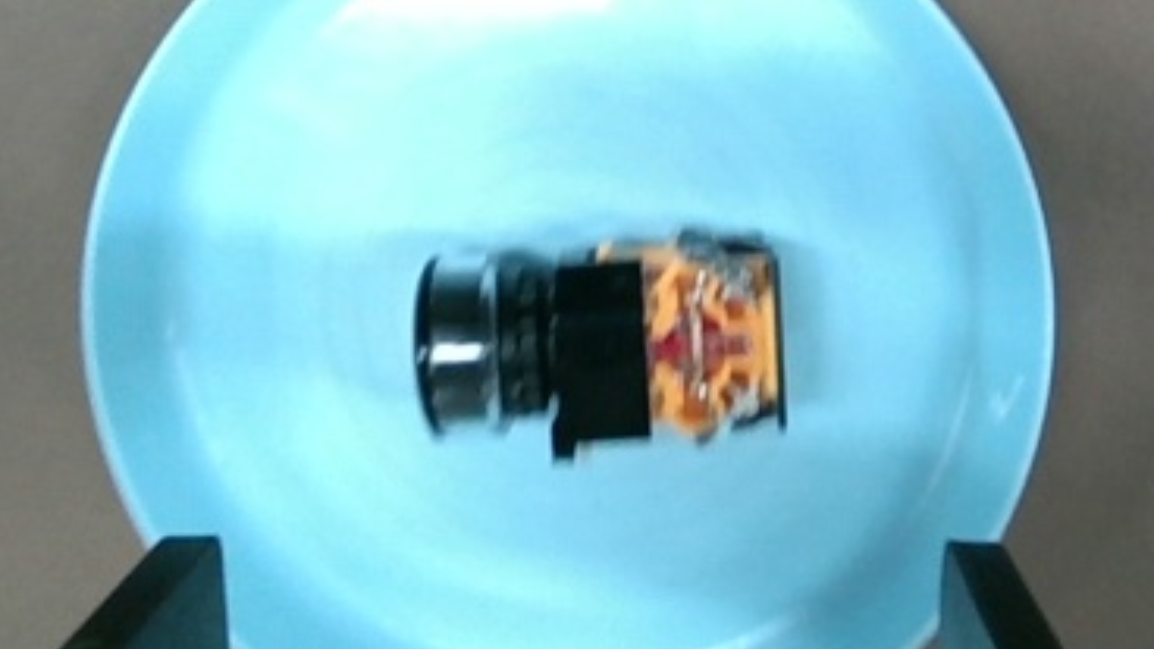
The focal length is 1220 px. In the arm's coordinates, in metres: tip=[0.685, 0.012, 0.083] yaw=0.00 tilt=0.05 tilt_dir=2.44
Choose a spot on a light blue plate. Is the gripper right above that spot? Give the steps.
Light blue plate: at (547, 39)
Spot straight below the gripper: (623, 432)
Error right in the image ≈ -0.013 m
Error up in the image ≈ 0.079 m
Image right, in the arm's axes = (cos(yaw), sin(yaw)) = (cos(0.00), sin(0.00)) = (1.000, 0.000)
Image up, in the arm's axes = (-sin(yaw), cos(yaw)) = (0.000, 1.000)
Move = error right * image right + error up * image up = -0.013 * (1.000, 0.000) + 0.079 * (0.000, 1.000) = (-0.013, 0.079) m
Goal = tip + move = (0.685, 0.012) + (-0.013, 0.079) = (0.672, 0.091) m
Length of the move = sqrt((-0.013)^2 + 0.079^2) = 0.080 m
Lined up (within 0.02 m)? 0.080 >= 0.02, so no
